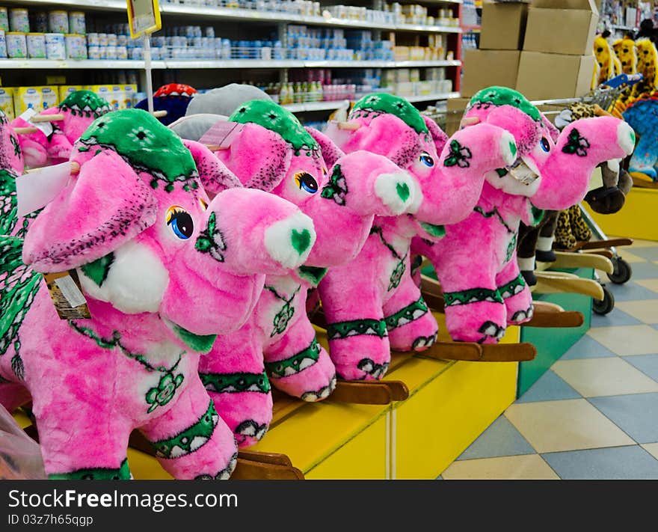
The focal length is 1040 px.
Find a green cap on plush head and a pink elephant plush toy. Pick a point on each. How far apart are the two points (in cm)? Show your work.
Green cap on plush head: pixel (143, 145), depth ~ 178.4 cm
Pink elephant plush toy: pixel (286, 294), depth ~ 216.1 cm
Offset in the image plane ~ 35.3 cm
Depth offset = 216.1 - 178.4 = 37.7 cm
Distance = sqrt(offset in the image plane**2 + depth offset**2) = sqrt(35.3**2 + 37.7**2) = 51.6 cm
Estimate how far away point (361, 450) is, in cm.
233.7
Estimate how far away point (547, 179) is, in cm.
259.3
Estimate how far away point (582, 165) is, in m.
2.565
